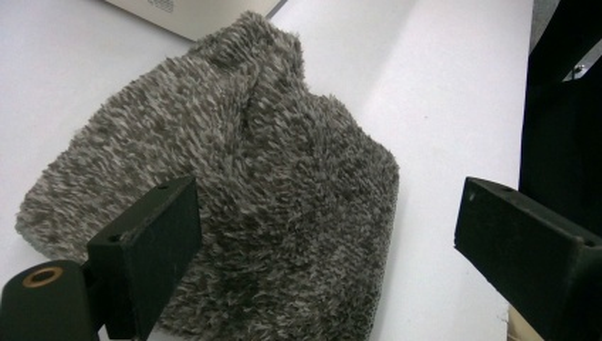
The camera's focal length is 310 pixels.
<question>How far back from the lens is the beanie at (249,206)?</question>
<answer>4.2 inches</answer>
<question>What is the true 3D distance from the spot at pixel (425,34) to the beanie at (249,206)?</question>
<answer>8.7 inches</answer>
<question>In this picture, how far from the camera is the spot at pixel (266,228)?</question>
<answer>4.2 inches</answer>
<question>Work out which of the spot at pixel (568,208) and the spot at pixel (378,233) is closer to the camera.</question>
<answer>the spot at pixel (378,233)</answer>
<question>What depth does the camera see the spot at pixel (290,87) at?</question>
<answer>4.4 inches</answer>
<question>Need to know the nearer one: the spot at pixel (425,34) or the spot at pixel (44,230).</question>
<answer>the spot at pixel (44,230)</answer>
